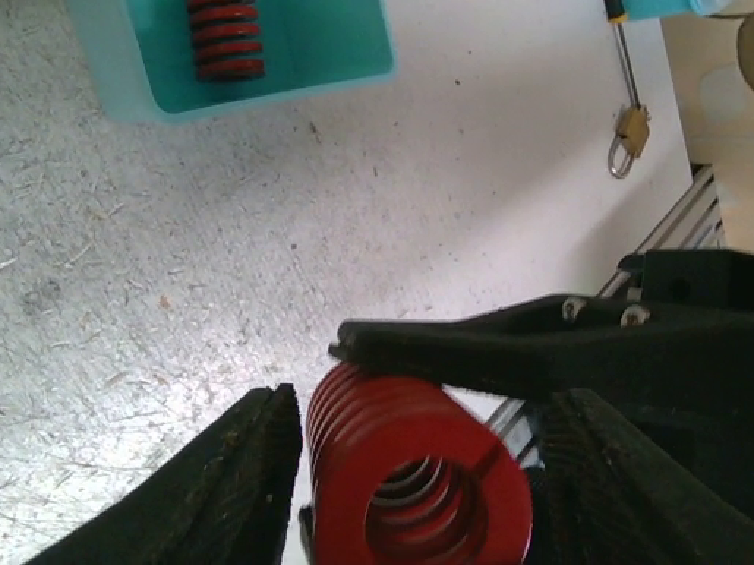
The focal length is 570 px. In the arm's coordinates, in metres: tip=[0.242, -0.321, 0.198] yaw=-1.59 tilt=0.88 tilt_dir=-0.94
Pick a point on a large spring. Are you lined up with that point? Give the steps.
Large spring: pixel (416, 485)
Where the gripper would land if lowered vertically: (429, 421)
Error right in the image ≈ -0.002 m
Error up in the image ≈ -0.010 m
Image right, in the arm's axes = (cos(yaw), sin(yaw)) = (cos(-1.59), sin(-1.59)) = (-0.019, -1.000)
Image up, in the arm's axes = (-sin(yaw), cos(yaw)) = (1.000, -0.019)
Move = error right × image right + error up × image up = -0.002 × (-0.019, -1.000) + (-0.010) × (1.000, -0.019) = (-0.010, 0.002) m
Goal = tip + move = (0.242, -0.321) + (-0.010, 0.002) = (0.232, -0.319) m
Distance to move = √((-0.010)² + 0.002²) = 0.010 m
Lined up (within 0.02 m)? 0.010 < 0.02, so yes
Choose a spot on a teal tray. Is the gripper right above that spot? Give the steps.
Teal tray: pixel (87, 9)
Where the gripper would land if lowered vertically: (429, 421)
Error right in the image ≈ -0.018 m
Error up in the image ≈ 0.116 m
Image right, in the arm's axes = (cos(yaw), sin(yaw)) = (cos(-1.59), sin(-1.59)) = (-0.019, -1.000)
Image up, in the arm's axes = (-sin(yaw), cos(yaw)) = (1.000, -0.019)
Move = error right × image right + error up × image up = -0.018 × (-0.019, -1.000) + 0.116 × (1.000, -0.019) = (0.116, 0.016) m
Goal = tip + move = (0.242, -0.321) + (0.116, 0.016) = (0.358, -0.305) m
Distance to move = √(0.116² + 0.016²) = 0.117 m
Lined up (within 0.02 m)? 0.117 ≥ 0.02, so no
